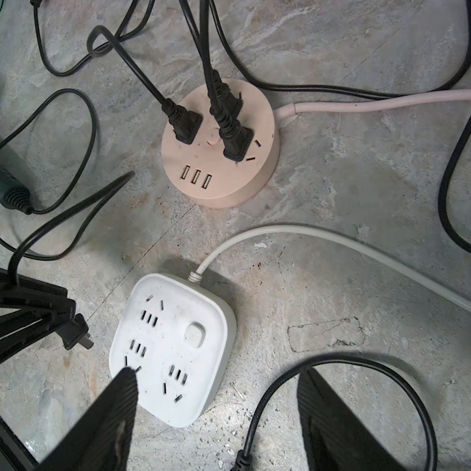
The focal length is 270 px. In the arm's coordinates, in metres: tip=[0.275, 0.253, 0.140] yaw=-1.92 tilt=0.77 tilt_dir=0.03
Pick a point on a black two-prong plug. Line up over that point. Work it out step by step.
Black two-prong plug: pixel (79, 336)
Where the gripper would land: (270, 337)
Offset right in the image ≈ -0.134 m
Offset up in the image ≈ 0.001 m
Image right, in the arm's axes = (cos(yaw), sin(yaw)) = (cos(-1.92), sin(-1.92)) = (-0.342, -0.940)
Image up, in the arm's axes = (-sin(yaw), cos(yaw)) = (0.940, -0.342)
Move = offset right × image right + offset up × image up = -0.134 × (-0.342, -0.940) + 0.001 × (0.940, -0.342) = (0.047, 0.126) m
Goal = tip + move = (0.275, 0.253) + (0.047, 0.126) = (0.322, 0.379) m
Length of the move = √(0.047² + 0.126²) = 0.134 m
Lined up to begin with (within 0.02 m)? 0.134 ≥ 0.02, so no
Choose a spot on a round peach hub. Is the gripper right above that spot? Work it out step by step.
Round peach hub: pixel (221, 179)
Where the gripper would land: (270, 337)
Offset right in the image ≈ -0.031 m
Offset up in the image ≈ 0.122 m
Image right, in the arm's axes = (cos(yaw), sin(yaw)) = (cos(-1.92), sin(-1.92)) = (-0.342, -0.940)
Image up, in the arm's axes = (-sin(yaw), cos(yaw)) = (0.940, -0.342)
Move = offset right × image right + offset up × image up = -0.031 × (-0.342, -0.940) + 0.122 × (0.940, -0.342) = (0.125, -0.013) m
Goal = tip + move = (0.275, 0.253) + (0.125, -0.013) = (0.400, 0.240) m
Length of the move = √(0.125² + (-0.013)²) = 0.126 m
Lined up (within 0.02 m)? 0.126 ≥ 0.02, so no
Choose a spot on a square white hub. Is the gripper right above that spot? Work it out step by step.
Square white hub: pixel (197, 310)
Where the gripper would land: (270, 337)
Offset right in the image ≈ -0.053 m
Offset up in the image ≈ 0.020 m
Image right, in the arm's axes = (cos(yaw), sin(yaw)) = (cos(-1.92), sin(-1.92)) = (-0.342, -0.940)
Image up, in the arm's axes = (-sin(yaw), cos(yaw)) = (0.940, -0.342)
Move = offset right × image right + offset up × image up = -0.053 × (-0.342, -0.940) + 0.020 × (0.940, -0.342) = (0.037, 0.043) m
Goal = tip + move = (0.275, 0.253) + (0.037, 0.043) = (0.312, 0.296) m
Length of the move = √(0.037² + 0.043²) = 0.057 m
Lined up (within 0.02 m)? 0.057 ≥ 0.02, so no
